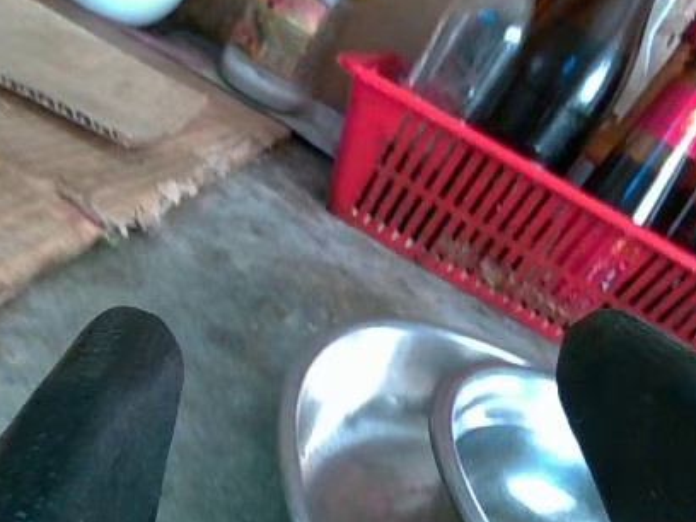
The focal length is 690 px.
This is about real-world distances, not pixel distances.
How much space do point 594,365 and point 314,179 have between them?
1.176 feet

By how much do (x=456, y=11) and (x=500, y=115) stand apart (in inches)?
2.50

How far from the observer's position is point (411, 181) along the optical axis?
376 millimetres

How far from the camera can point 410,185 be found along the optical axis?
0.378 m

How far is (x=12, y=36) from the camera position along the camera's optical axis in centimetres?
34.2

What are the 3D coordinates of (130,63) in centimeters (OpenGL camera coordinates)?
(-12.2, 11.0, -38.3)

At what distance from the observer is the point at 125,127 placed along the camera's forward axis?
31.5 cm

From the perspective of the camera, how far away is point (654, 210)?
0.388 meters

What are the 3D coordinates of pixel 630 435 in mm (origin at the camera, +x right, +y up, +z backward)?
(34, -21, -85)

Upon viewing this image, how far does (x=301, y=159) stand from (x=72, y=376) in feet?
1.309

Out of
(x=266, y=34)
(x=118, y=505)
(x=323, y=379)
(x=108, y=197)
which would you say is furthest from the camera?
(x=266, y=34)

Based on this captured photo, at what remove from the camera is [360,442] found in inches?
7.46

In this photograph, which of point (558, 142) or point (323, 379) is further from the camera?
point (558, 142)

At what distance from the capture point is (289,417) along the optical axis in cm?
15.2

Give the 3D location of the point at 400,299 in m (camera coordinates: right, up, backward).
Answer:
(0.025, -0.019, -0.339)

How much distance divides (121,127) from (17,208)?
0.109 metres

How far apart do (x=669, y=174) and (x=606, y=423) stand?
0.331 m

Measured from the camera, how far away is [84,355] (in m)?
0.079

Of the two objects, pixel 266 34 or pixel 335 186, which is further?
pixel 266 34

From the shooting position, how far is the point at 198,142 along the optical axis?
0.359m

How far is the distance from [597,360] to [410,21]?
507 mm

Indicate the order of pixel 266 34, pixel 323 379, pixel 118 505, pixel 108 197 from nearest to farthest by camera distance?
pixel 118 505, pixel 323 379, pixel 108 197, pixel 266 34
